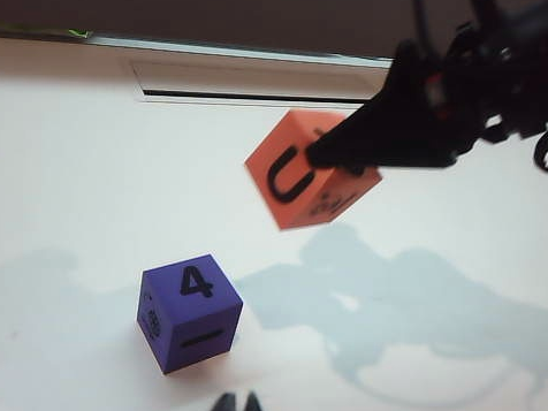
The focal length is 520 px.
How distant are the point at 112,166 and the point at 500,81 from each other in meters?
0.383

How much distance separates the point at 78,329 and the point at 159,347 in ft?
0.197

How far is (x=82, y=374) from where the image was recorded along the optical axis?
0.339 m

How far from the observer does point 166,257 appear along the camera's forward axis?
43.9 centimetres

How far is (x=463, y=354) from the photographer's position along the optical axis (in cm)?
42.9

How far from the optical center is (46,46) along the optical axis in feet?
2.247

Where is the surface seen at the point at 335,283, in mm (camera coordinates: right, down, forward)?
(55, 69, 461)

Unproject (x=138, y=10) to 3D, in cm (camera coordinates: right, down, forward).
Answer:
(-18.0, -26.0, 70.8)

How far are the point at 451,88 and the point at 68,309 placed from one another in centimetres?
29.5

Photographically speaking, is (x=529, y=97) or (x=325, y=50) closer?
(x=529, y=97)

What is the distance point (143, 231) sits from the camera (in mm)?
457

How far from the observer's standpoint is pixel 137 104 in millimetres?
627

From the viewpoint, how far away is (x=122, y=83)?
2.156ft

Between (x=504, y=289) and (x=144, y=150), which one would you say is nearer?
(x=504, y=289)

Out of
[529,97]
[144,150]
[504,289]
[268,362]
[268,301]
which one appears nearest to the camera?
[529,97]

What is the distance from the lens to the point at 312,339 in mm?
406

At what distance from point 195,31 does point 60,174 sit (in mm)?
355

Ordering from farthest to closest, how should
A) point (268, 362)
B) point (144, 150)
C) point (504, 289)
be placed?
point (144, 150) > point (504, 289) > point (268, 362)

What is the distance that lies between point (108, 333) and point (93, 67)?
0.419 metres

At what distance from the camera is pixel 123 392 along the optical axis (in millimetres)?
336

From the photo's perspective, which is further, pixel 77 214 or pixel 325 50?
pixel 325 50

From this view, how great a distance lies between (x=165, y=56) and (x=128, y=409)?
1.783ft

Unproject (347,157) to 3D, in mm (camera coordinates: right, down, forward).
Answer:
(39, -26, 280)
